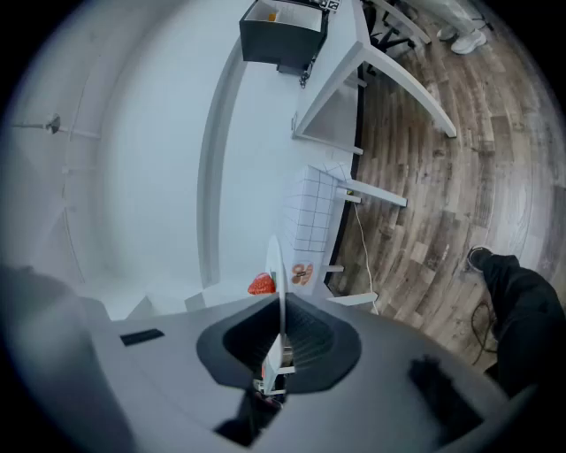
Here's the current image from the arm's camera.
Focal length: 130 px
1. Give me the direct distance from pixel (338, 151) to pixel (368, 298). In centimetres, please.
128.4
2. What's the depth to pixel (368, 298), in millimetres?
785
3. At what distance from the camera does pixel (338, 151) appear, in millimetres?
1142
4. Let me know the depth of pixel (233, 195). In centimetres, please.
110.0
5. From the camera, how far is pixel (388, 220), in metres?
0.826
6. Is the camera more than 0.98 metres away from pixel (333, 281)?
yes
